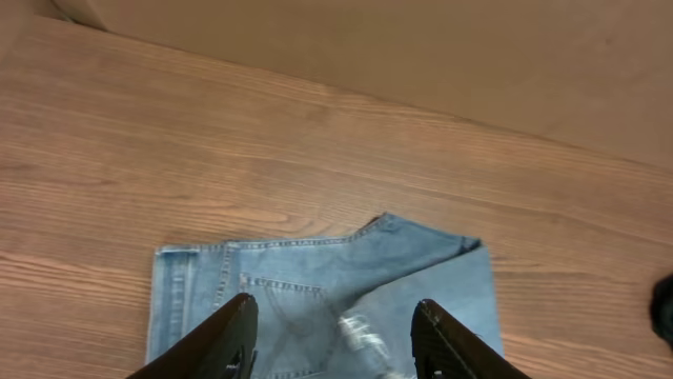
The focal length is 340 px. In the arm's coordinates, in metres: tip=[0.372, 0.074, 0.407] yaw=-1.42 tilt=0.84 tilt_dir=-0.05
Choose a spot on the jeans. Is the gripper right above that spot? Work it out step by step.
Jeans: at (338, 287)
Spot straight below the gripper: (272, 316)
Gap right in the image ≈ 0.093 m
Gap up in the image ≈ 0.041 m
Image right, in the arm's axes = (cos(yaw), sin(yaw)) = (cos(-1.42), sin(-1.42)) = (0.150, -0.989)
Image up, in the arm's axes = (-sin(yaw), cos(yaw)) = (0.989, 0.150)
Move = gap right * image right + gap up * image up = 0.093 * (0.150, -0.989) + 0.041 * (0.989, 0.150) = (0.054, -0.086) m
Goal = tip + move = (0.372, 0.074) + (0.054, -0.086) = (0.426, -0.012) m
Distance to move = sqrt(0.054^2 + (-0.086)^2) = 0.102 m
Lined up (within 0.02 m)? 0.102 >= 0.02, so no
